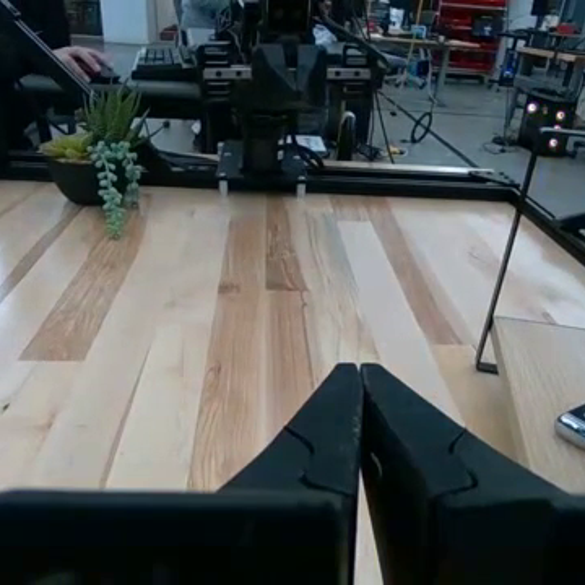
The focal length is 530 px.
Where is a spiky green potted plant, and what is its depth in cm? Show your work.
Position in the image: (93, 161)
Edge pixels: (71, 199), (146, 127)
Span in the image = √((146 − 71)² + (199 − 127)²) = 104 px
Physical span ≈ 12.8 cm
Distance = focal length × physical span ÷ span in the image = 530 × 12.8 ÷ 104 = 65.2 cm
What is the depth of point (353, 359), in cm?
40.5
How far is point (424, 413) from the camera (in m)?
0.080
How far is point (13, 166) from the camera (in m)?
0.712
